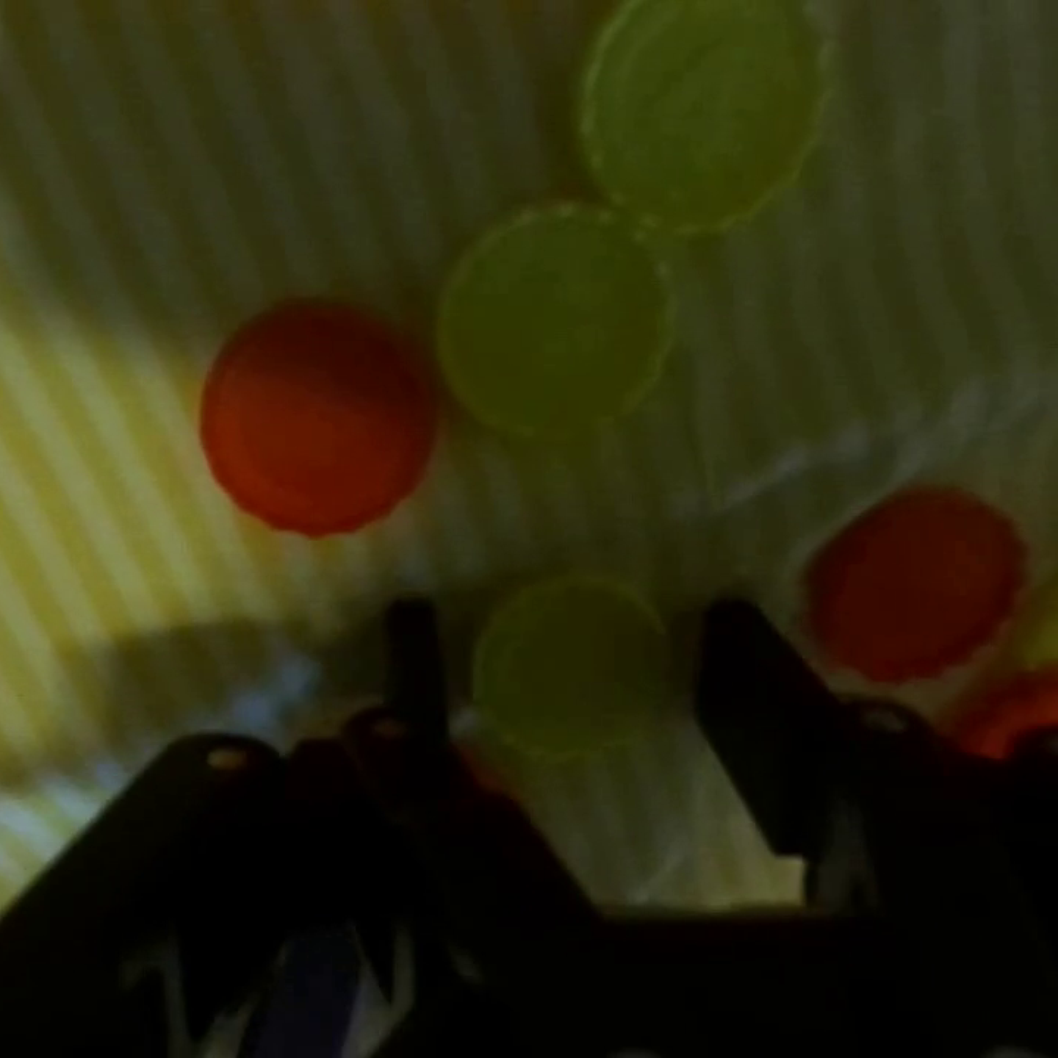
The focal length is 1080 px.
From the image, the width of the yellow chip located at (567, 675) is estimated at 3.1 centimeters.
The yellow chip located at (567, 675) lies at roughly 16.2 centimeters from the camera.
